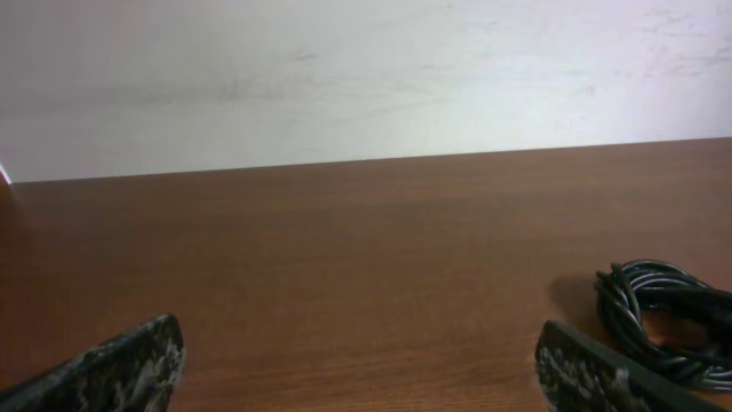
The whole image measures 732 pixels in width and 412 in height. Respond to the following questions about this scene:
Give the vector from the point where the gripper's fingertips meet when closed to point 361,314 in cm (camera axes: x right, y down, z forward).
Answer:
(-0.3, 6.2, 23.5)

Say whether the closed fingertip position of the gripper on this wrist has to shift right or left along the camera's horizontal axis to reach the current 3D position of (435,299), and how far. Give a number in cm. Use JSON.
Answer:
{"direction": "right", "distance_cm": 6.4}

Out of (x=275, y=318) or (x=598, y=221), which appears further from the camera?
(x=598, y=221)

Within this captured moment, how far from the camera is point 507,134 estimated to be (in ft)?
2.052

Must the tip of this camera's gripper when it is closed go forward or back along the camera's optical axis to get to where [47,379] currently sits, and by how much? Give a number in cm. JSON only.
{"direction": "back", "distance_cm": 3.6}

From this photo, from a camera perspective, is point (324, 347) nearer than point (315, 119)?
Yes

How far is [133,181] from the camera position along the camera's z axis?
23.57 inches

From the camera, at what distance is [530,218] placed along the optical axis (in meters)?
0.455

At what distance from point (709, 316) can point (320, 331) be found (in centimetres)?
30.5

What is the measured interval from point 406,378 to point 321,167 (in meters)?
0.401

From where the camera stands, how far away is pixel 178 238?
0.447 m

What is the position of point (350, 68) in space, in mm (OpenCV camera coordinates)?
(-25, -209, 560)

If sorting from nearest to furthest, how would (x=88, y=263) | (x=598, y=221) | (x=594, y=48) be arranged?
(x=88, y=263) → (x=598, y=221) → (x=594, y=48)

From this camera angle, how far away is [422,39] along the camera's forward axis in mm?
545

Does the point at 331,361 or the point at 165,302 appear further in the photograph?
the point at 165,302

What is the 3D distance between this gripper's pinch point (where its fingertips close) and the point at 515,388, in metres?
0.220

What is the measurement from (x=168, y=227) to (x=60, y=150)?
0.305 m

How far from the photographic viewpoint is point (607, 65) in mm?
576

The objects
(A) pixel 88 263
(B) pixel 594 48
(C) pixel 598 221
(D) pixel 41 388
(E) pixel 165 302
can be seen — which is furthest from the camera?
(B) pixel 594 48

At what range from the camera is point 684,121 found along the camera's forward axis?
63.0 centimetres

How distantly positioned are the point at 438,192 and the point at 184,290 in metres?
0.336

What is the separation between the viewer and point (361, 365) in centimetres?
28.4

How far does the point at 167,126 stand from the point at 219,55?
14.7cm

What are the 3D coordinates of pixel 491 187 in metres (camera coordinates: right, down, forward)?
(0.177, -0.028, 0.527)

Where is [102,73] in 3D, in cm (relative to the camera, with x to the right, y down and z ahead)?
(-39.4, -19.8, 54.8)

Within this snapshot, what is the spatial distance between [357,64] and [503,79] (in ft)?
0.755

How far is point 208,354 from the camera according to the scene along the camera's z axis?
0.300 metres
